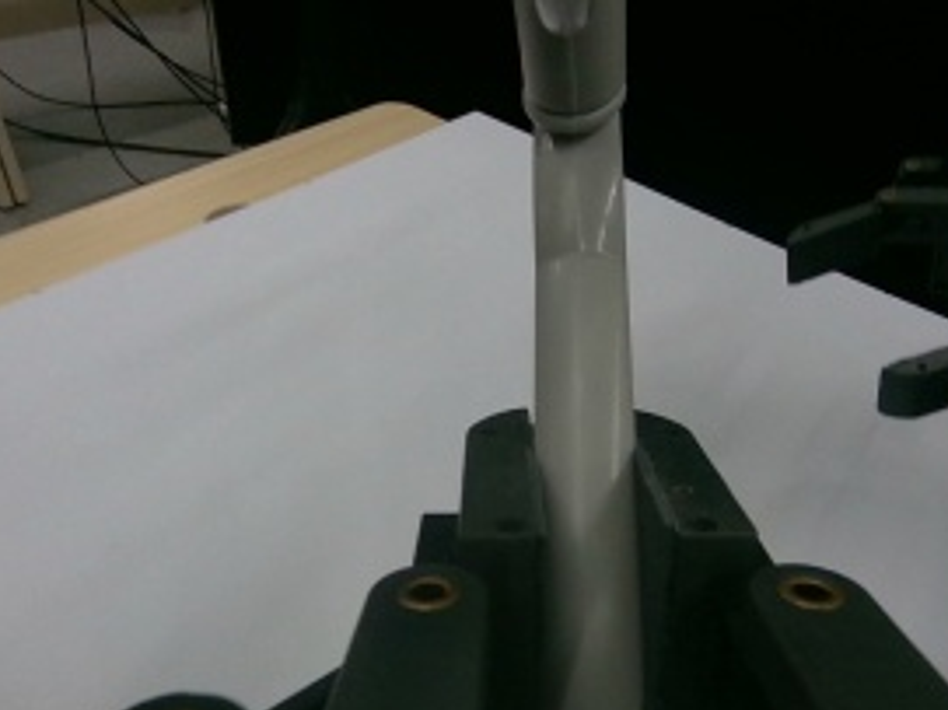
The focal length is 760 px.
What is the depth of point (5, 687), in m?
0.269
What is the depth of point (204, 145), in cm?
184.1
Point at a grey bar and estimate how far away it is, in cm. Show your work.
Position in the image: (582, 526)
Opposite edges: (535, 421), (632, 418)
Size in the image = sqrt((632 - 535)**2 + (421 - 418)**2) = 97 px
Actual size ~ 1.3 cm
Depth = focal length * actual size / size in the image = 760 * 1.3 / 97 = 10.2 cm
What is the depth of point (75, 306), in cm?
41.6
